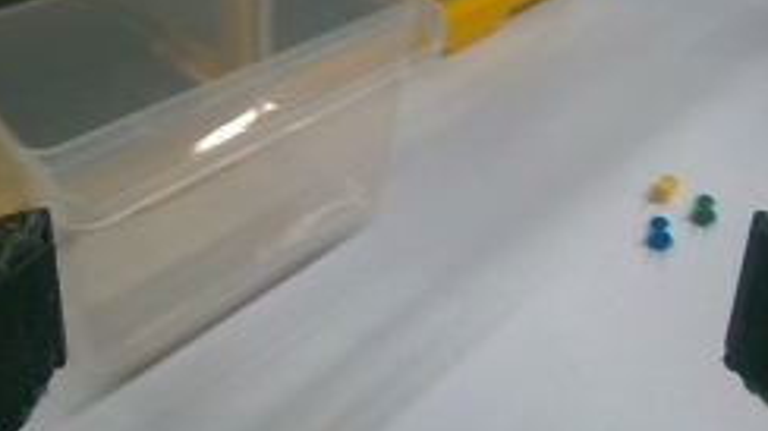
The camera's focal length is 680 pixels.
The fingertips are 10.2 centimetres off the table.
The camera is 17.9 centimetres above the table.
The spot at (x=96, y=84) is 6.8 centimetres above the table.
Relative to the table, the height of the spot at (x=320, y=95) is 9.0 centimetres.
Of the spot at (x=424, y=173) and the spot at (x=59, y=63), the spot at (x=59, y=63) is higher.
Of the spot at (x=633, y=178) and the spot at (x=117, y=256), the spot at (x=633, y=178) is lower.
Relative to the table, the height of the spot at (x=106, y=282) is 5.3 centimetres.
